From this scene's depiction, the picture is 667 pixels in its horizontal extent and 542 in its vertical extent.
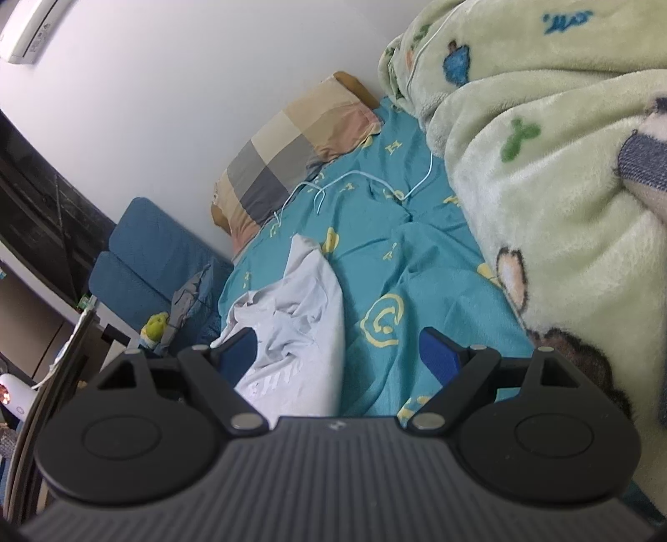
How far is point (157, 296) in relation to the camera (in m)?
1.465

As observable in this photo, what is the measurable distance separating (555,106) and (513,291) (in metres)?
0.145

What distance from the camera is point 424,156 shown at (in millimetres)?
610

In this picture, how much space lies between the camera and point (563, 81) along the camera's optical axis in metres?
0.170

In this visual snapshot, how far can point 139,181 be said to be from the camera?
1.289m

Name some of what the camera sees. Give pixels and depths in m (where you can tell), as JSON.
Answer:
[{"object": "blue chair", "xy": [146, 259], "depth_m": 1.402}, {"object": "teal bedsheet", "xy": [396, 259], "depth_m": 0.453}, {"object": "thin light cord", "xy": [356, 173]}]

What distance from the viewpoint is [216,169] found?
1.329m

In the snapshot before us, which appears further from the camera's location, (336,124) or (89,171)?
(89,171)

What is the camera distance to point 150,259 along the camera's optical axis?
4.617 feet

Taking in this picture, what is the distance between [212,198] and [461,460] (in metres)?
1.424

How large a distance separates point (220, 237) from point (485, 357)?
156.4cm

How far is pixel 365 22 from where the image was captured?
109.8 cm

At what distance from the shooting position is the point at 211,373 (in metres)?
0.075

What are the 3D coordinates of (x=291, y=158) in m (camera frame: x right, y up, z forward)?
(-0.168, 0.350, 1.073)

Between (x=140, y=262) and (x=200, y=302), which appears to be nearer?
(x=200, y=302)

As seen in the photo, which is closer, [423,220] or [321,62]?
[423,220]

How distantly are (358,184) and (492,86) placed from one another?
536 millimetres

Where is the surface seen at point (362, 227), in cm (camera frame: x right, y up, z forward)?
(4.7, 5.5, 61.7)
